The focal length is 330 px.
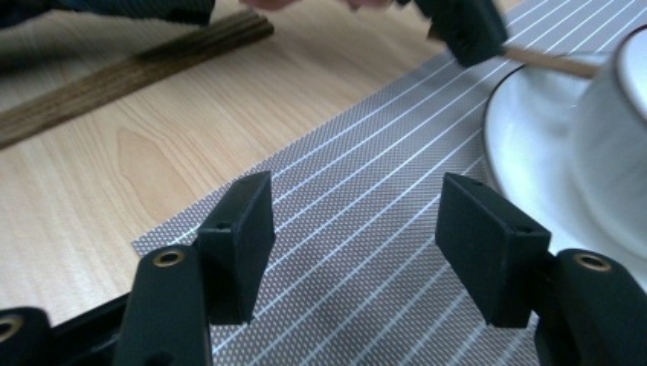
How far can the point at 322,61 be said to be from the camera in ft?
0.756

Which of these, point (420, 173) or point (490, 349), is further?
point (420, 173)

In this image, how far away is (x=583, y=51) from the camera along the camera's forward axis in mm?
251

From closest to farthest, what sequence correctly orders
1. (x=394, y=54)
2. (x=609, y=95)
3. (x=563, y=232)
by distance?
(x=609, y=95), (x=563, y=232), (x=394, y=54)

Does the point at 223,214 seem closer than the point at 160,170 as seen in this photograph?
Yes

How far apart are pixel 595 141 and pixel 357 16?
0.660 feet

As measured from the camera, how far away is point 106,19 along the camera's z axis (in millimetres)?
251

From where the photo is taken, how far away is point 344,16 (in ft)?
0.870

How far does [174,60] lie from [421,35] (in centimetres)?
18.0

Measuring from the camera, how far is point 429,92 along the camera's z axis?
216mm

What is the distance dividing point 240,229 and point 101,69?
21.2 cm

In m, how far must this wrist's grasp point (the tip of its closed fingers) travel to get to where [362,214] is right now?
0.052

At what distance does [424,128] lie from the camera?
197 mm

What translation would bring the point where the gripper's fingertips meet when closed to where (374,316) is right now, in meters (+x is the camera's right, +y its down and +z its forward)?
(0.012, 0.048, 0.024)

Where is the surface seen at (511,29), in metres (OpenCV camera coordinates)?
(0.151, -0.122, 0.263)

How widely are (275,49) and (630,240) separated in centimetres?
22.0

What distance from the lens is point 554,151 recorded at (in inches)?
7.10

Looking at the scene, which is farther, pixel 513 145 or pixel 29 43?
pixel 29 43

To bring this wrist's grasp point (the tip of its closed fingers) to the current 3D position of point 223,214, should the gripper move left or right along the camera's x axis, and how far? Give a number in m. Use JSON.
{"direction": "left", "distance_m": 0.031}

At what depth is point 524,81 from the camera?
186mm

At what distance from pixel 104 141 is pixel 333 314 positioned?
15.5 cm

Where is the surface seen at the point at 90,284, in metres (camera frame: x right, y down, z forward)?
(-0.098, 0.043, 0.139)

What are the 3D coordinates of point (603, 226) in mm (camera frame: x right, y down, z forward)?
(115, 18, 135)

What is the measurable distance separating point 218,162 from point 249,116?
0.120ft

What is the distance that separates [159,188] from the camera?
16.7cm

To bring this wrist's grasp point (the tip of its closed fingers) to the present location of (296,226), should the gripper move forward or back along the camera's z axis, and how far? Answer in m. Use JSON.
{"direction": "forward", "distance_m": 0.046}

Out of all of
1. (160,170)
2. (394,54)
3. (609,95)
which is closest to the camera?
(609,95)
